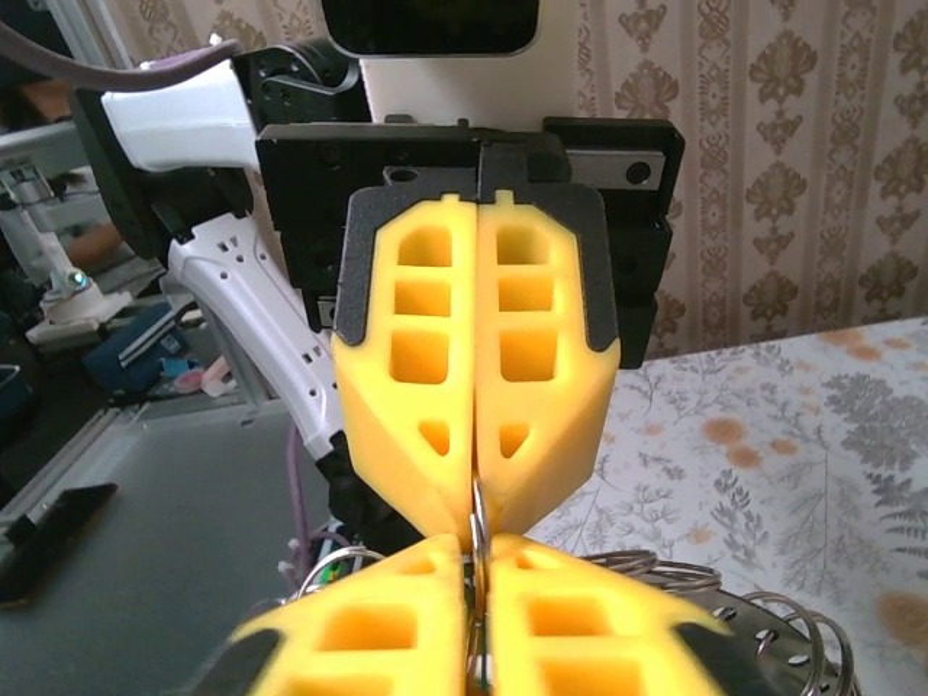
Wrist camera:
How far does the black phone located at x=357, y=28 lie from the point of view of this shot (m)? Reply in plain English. 0.111 m from the camera.
